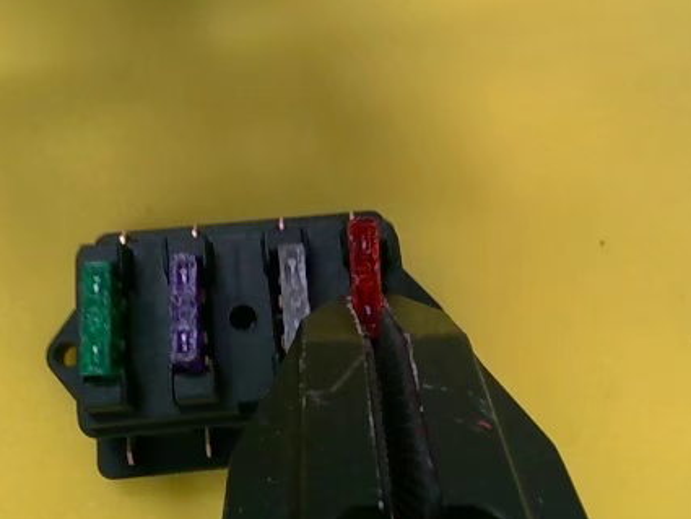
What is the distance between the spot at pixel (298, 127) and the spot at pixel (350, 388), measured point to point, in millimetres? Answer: 95mm
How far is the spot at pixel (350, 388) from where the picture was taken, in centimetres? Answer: 7cm
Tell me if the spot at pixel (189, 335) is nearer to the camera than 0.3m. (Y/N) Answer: Y
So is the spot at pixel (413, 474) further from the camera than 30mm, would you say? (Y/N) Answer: Y
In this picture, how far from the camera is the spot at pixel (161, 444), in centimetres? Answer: 12cm
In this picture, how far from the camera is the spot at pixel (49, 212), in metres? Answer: 0.14m
